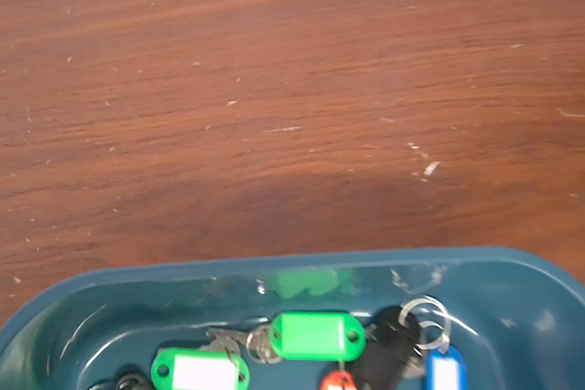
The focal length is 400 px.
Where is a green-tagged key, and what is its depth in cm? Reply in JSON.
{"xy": [306, 336], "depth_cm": 19.9}
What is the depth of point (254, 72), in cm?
24.8
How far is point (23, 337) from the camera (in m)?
0.150
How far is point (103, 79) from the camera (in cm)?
24.2
